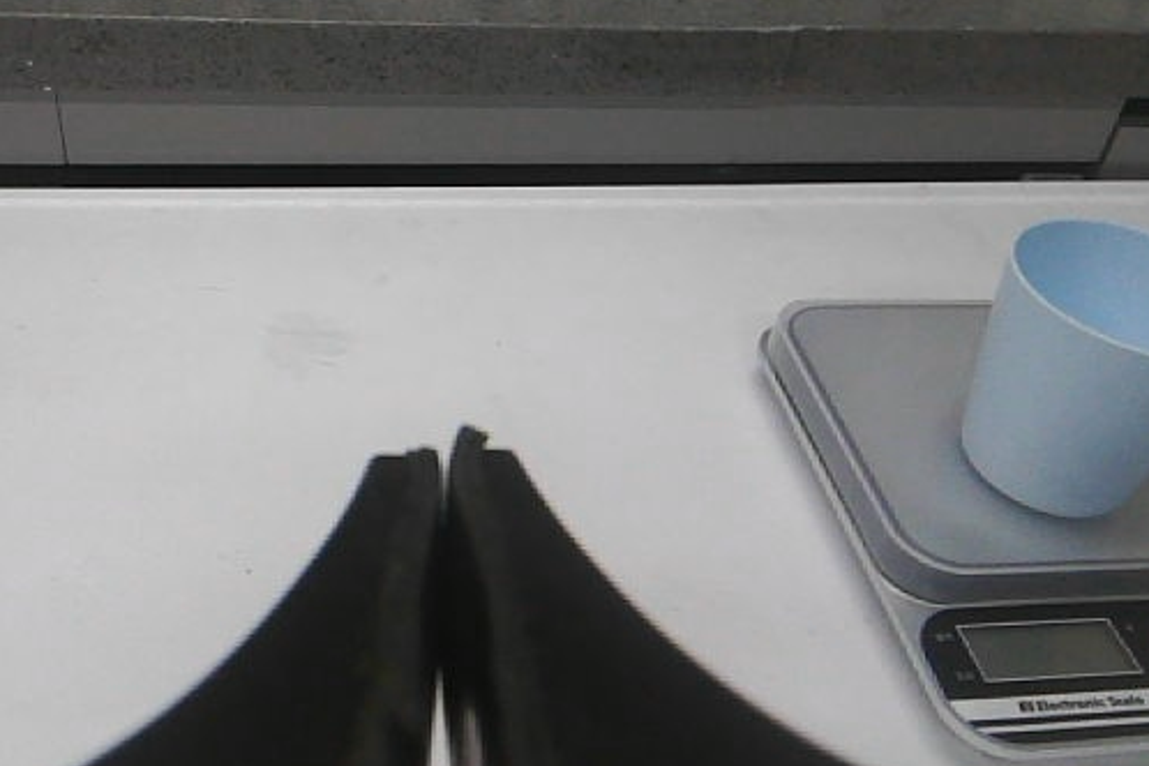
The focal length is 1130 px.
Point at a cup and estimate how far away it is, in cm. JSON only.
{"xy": [1071, 407], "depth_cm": 36.1}
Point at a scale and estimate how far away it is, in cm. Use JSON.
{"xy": [1034, 621], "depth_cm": 37.7}
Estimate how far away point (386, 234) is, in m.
0.556
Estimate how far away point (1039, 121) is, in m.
0.619
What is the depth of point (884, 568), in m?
0.391
